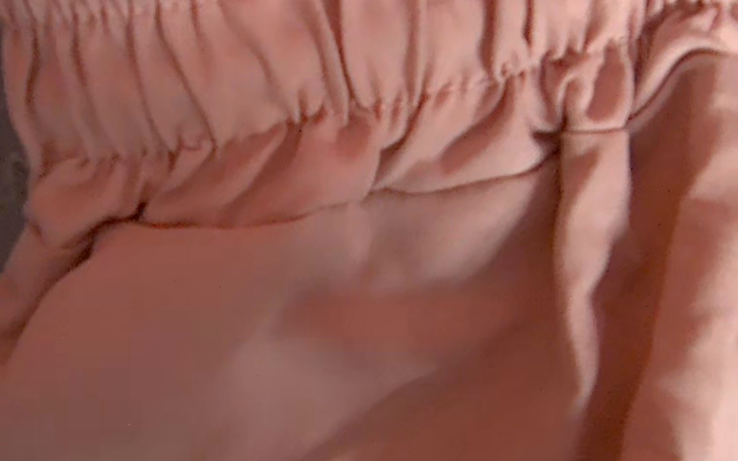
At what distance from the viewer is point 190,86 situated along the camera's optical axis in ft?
0.296

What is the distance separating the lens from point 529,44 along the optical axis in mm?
96

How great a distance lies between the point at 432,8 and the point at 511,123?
0.79 inches

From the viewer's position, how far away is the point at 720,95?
10.1cm

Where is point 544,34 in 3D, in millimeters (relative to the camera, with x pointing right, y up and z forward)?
(24, 26, 96)

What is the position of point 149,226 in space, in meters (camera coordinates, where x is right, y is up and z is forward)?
(-0.034, 0.001, 0.095)

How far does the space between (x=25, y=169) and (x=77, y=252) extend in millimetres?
20

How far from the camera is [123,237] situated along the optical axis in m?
0.093

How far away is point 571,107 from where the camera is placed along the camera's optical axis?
10.0cm

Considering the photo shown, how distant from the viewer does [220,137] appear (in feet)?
0.307

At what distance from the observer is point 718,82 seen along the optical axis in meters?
0.101

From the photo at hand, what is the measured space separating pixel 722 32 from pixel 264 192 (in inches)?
2.75

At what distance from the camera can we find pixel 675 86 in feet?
0.335

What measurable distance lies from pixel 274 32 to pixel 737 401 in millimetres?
87

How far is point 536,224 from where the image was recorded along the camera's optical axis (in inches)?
4.08

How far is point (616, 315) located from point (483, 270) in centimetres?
2.1

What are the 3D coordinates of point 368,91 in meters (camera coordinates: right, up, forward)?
(-0.001, 0.019, 0.095)
